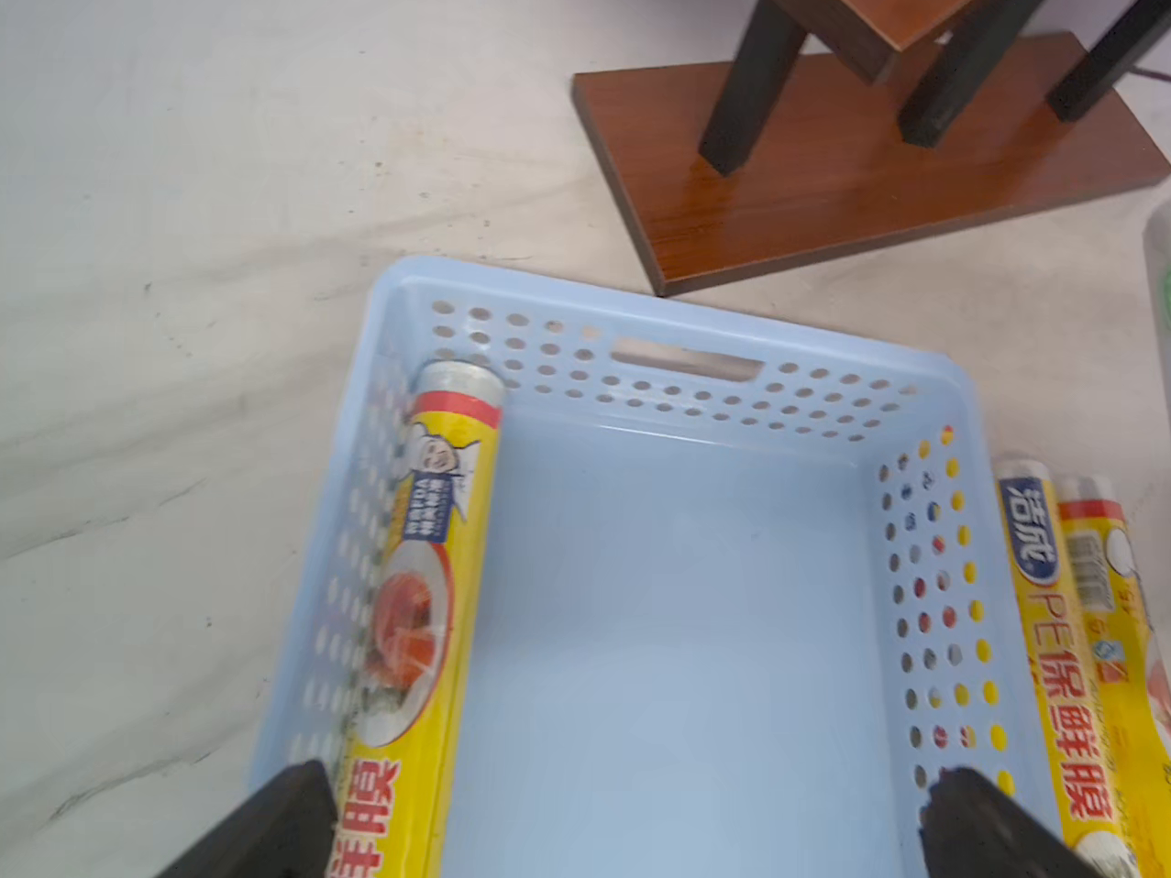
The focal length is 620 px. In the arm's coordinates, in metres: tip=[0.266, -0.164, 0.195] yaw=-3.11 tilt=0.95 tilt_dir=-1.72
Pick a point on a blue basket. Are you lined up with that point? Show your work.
Blue basket: pixel (722, 707)
Spot straight below the gripper: (534, 787)
Error right in the image ≈ 0.082 m
Error up in the image ≈ 0.029 m
Image right, in the arm's axes = (cos(yaw), sin(yaw)) = (cos(-3.11), sin(-3.11)) = (-1.000, -0.032)
Image up, in the arm's axes = (-sin(yaw), cos(yaw)) = (0.032, -1.000)
Move = error right · image right + error up · image up = 0.082 · (-1.000, -0.032) + 0.029 · (0.032, -1.000) = (-0.081, -0.032) m
Goal = tip + move = (0.266, -0.164) + (-0.081, -0.032) = (0.185, -0.196) m
Distance to move = √((-0.081)² + (-0.032)²) = 0.087 m
Lined up (within 0.02 m)? 0.087 ≥ 0.02, so no
